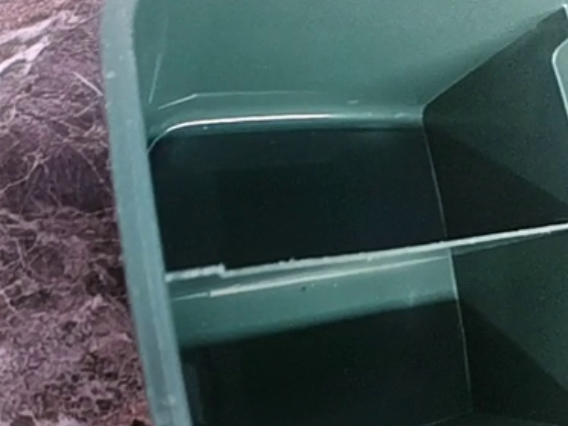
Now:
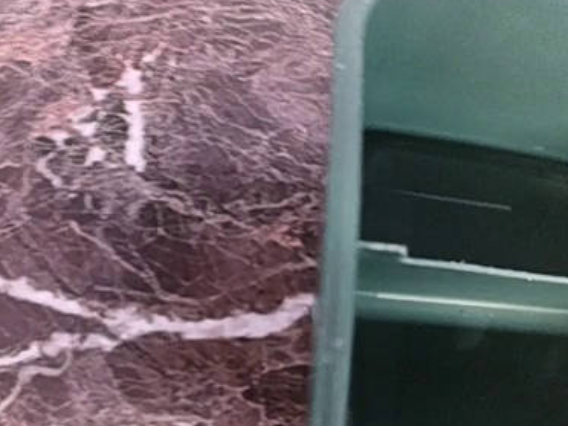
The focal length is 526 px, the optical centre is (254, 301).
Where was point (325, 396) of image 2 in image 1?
moved
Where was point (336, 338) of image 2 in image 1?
moved
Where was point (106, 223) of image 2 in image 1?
out of view
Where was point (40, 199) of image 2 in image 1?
out of view
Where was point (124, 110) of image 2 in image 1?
out of view
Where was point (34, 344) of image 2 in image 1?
out of view
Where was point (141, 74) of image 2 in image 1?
out of view
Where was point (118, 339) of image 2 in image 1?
out of view
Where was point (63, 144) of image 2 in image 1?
out of view
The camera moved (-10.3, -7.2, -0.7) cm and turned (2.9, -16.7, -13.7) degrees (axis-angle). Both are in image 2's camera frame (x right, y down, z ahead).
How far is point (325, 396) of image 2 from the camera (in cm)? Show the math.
In image 1: it moved, so can't triangulate
Depth by eye ~ 7.8 cm
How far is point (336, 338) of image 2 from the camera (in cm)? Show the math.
In image 1: it moved, so can't triangulate
Depth by eye ~ 7.8 cm
